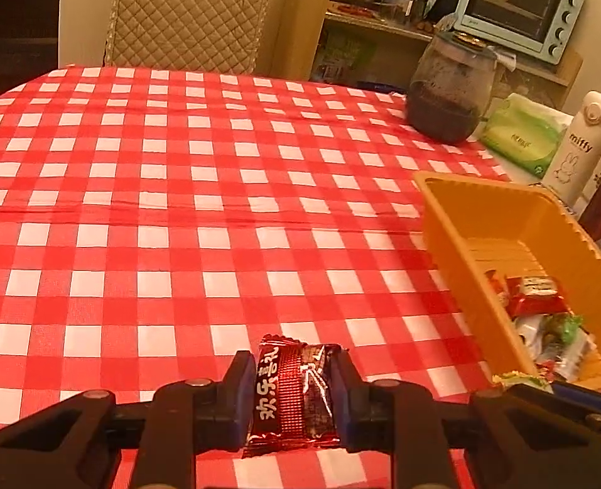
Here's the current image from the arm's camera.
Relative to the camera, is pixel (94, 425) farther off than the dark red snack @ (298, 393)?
Nope.
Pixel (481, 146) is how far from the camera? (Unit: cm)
73.6 cm.
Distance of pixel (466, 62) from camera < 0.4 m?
Nope.
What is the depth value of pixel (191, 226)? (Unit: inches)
16.7 in.
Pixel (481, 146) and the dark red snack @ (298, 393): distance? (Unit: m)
0.711 m.
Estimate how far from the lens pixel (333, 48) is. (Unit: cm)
146.5 cm.
